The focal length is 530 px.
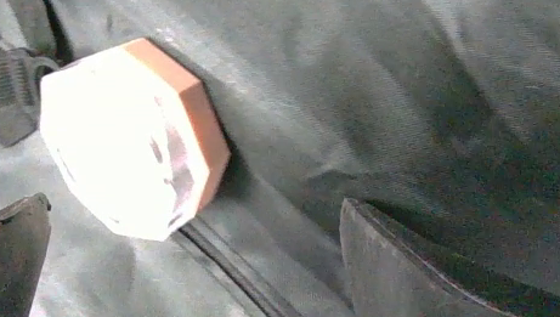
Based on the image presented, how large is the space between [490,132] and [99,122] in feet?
0.388

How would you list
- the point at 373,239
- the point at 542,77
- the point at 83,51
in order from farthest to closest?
the point at 83,51 > the point at 542,77 > the point at 373,239

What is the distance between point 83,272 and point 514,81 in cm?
18.1

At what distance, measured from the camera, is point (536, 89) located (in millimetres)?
143

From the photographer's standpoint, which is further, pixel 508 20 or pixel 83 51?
pixel 83 51

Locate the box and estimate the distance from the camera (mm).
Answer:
(130,141), 165 mm

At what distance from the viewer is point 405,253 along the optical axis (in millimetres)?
104

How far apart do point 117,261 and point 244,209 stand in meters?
0.068

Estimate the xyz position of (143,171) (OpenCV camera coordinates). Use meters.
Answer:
(-0.044, 0.004, 0.167)

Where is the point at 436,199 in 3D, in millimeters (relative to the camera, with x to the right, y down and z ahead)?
(44, 12, 160)

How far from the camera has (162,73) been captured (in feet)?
0.543

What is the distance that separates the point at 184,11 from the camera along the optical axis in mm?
178

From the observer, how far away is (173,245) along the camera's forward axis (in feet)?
0.699

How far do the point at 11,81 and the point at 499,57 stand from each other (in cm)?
19.2

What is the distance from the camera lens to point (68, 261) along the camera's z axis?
0.225m

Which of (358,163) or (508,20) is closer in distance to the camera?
(508,20)

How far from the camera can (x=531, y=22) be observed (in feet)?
0.450

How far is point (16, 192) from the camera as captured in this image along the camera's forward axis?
0.231 metres
